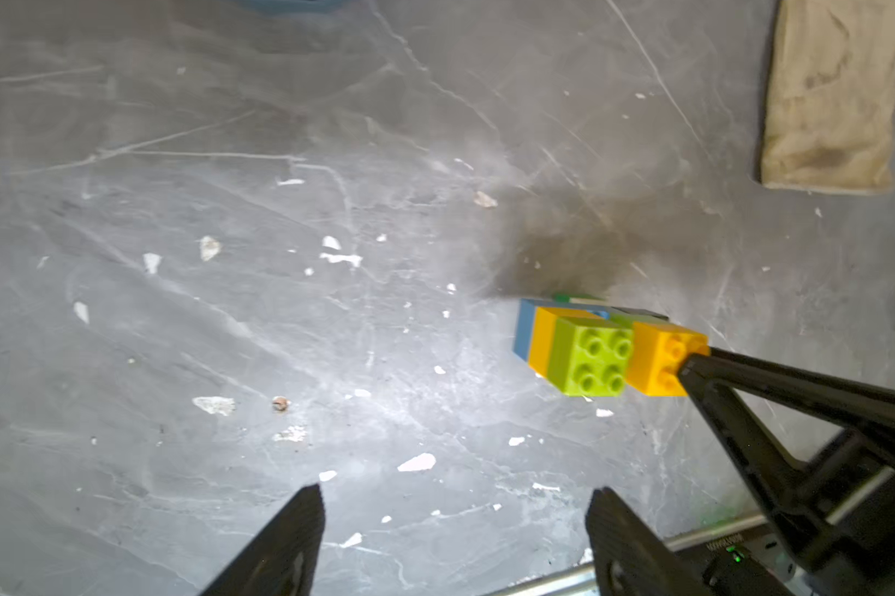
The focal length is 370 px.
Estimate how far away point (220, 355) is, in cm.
22.0
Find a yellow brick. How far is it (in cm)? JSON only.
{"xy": [663, 343], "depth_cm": 17.9}
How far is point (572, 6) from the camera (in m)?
0.234
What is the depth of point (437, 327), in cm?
25.1
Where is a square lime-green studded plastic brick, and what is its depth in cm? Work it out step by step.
Position in the image: (590, 343)
Edges: (551, 351), (627, 364)
Span in pixels = sqrt((627 - 551)**2 + (364 - 351)**2) = 77 px
True span ~ 3.8 cm
Depth = focal length * true span / span in pixels = 370 * 3.8 / 77 = 18.3 cm
